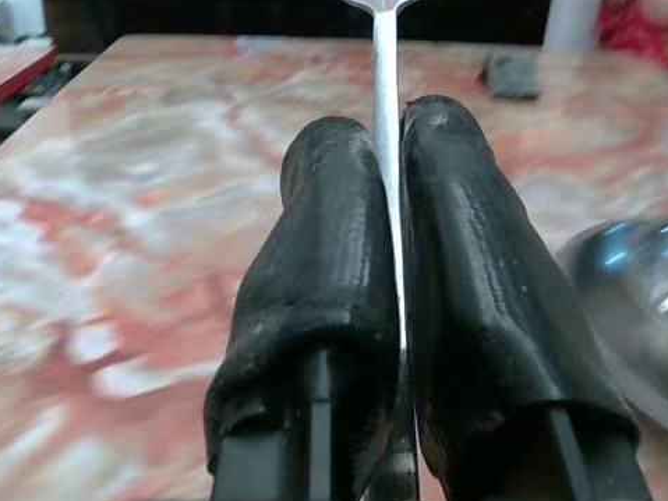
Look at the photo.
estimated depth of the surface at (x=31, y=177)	420 millimeters.
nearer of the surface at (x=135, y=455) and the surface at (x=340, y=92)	The surface at (x=135, y=455).
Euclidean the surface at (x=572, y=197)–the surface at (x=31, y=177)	405 millimeters.
